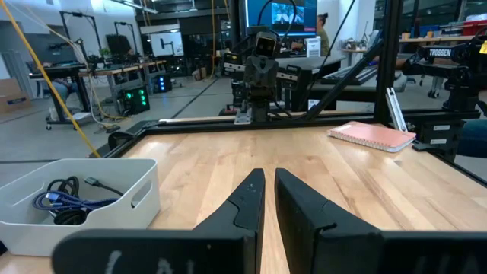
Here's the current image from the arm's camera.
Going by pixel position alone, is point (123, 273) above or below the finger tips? below
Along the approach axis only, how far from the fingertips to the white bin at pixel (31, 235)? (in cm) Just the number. 14.4
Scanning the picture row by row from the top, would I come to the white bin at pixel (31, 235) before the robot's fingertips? no
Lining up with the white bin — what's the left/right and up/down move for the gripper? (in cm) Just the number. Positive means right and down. -27.4, 15.9
